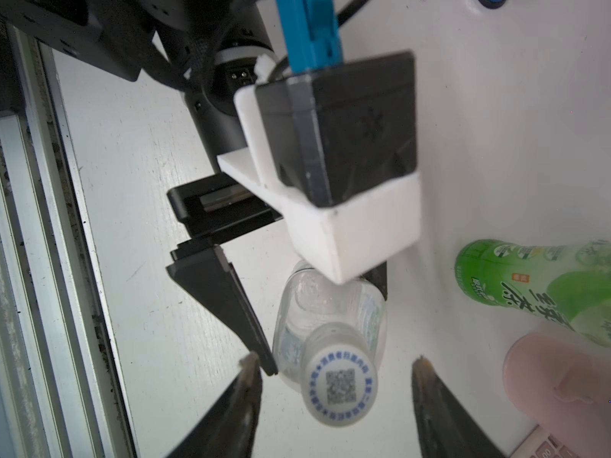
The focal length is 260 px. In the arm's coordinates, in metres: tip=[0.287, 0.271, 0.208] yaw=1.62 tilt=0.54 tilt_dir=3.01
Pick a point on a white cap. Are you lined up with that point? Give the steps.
White cap: pixel (338, 385)
Going straight down, the gripper lands at: (334, 374)
Gap right in the picture ≈ 0.001 m
Gap up in the picture ≈ -0.004 m
Picture right, in the arm's axes = (cos(yaw), sin(yaw)) = (cos(1.62), sin(1.62)) = (-0.049, 0.999)
Picture up, in the arm's axes = (-sin(yaw), cos(yaw)) = (-0.999, -0.049)
Move = gap right × picture right + gap up × picture up = 0.001 × (-0.049, 0.999) + (-0.004) × (-0.999, -0.049) = (0.004, 0.001) m
Goal = tip + move = (0.287, 0.271) + (0.004, 0.001) = (0.291, 0.272) m
Distance to move = √(0.004² + 0.001²) = 0.004 m
Lined up (within 0.02 m)? 0.004 < 0.02, so yes
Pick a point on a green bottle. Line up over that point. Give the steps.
Green bottle: pixel (582, 293)
Going straight down, the gripper lands at: (334, 374)
Gap right in the picture ≈ 0.164 m
Gap up in the picture ≈ 0.017 m
Picture right, in the arm's axes = (cos(yaw), sin(yaw)) = (cos(1.62), sin(1.62)) = (-0.049, 0.999)
Picture up, in the arm's axes = (-sin(yaw), cos(yaw)) = (-0.999, -0.049)
Move = gap right × picture right + gap up × picture up = 0.164 × (-0.049, 0.999) + 0.017 × (-0.999, -0.049) = (-0.025, 0.163) m
Goal = tip + move = (0.287, 0.271) + (-0.025, 0.163) = (0.262, 0.434) m
Distance to move = √((-0.025)² + 0.163²) = 0.165 m
Lined up before the move (within 0.02 m)? 0.165 ≥ 0.02, so no
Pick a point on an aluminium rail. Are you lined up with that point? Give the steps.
Aluminium rail: pixel (43, 277)
Going straight down, the gripper lands at: (334, 374)
Gap right in the picture ≈ -0.287 m
Gap up in the picture ≈ 0.012 m
Picture right, in the arm's axes = (cos(yaw), sin(yaw)) = (cos(1.62), sin(1.62)) = (-0.049, 0.999)
Picture up, in the arm's axes = (-sin(yaw), cos(yaw)) = (-0.999, -0.049)
Move = gap right × picture right + gap up × picture up = -0.287 × (-0.049, 0.999) + 0.012 × (-0.999, -0.049) = (0.002, -0.287) m
Goal = tip + move = (0.287, 0.271) + (0.002, -0.287) = (0.289, -0.016) m
Distance to move = √(0.002² + (-0.287)²) = 0.287 m
Lined up (within 0.02 m)? 0.287 ≥ 0.02, so no
